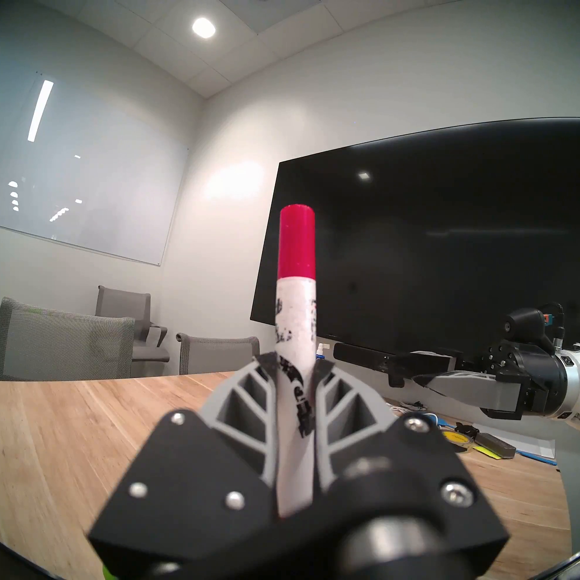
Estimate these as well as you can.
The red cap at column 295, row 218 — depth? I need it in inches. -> 4.8 in.
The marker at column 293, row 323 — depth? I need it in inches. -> 4.4 in.
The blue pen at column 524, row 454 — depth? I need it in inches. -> 27.6 in.
